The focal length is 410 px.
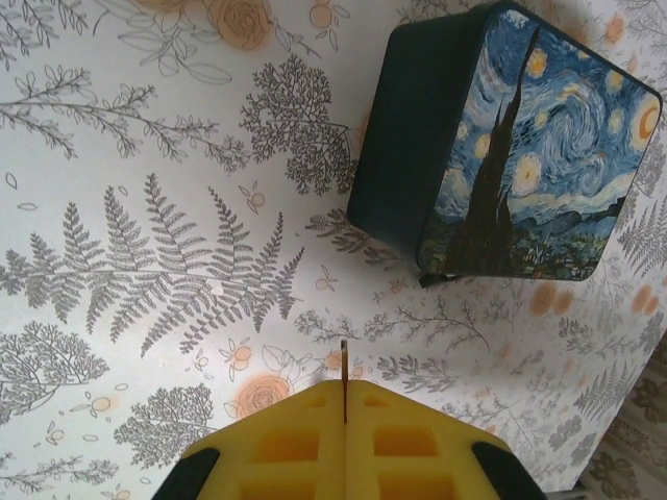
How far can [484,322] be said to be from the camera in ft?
1.22

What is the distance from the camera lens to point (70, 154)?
0.18 meters

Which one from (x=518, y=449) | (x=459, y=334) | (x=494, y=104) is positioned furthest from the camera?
(x=518, y=449)

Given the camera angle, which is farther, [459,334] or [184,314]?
[459,334]

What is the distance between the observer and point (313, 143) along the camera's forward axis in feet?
0.76

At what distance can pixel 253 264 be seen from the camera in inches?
9.47

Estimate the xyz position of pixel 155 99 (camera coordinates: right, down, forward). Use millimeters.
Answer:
(-85, -71, 188)

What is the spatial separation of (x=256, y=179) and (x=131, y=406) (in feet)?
0.49

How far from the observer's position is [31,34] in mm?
161

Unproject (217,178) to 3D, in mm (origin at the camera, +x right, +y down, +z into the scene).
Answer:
(-63, -38, 214)

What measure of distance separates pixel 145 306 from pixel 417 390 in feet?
0.79

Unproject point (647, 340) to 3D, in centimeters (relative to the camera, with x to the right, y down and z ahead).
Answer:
(44.5, 12.8, 57.5)

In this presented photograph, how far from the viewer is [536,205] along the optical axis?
22.9cm

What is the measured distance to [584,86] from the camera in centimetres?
21.4

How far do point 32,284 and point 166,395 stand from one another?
0.10 meters

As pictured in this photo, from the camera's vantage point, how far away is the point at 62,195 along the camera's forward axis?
0.601 ft

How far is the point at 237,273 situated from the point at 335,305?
0.08 metres

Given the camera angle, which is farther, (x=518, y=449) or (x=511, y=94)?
(x=518, y=449)

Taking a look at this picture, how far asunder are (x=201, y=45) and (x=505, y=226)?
181 millimetres

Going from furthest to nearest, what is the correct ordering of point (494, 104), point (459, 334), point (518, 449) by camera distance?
point (518, 449)
point (459, 334)
point (494, 104)

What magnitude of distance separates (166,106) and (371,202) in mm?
117

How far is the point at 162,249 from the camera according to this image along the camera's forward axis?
213 mm

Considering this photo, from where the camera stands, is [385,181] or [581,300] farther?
[581,300]
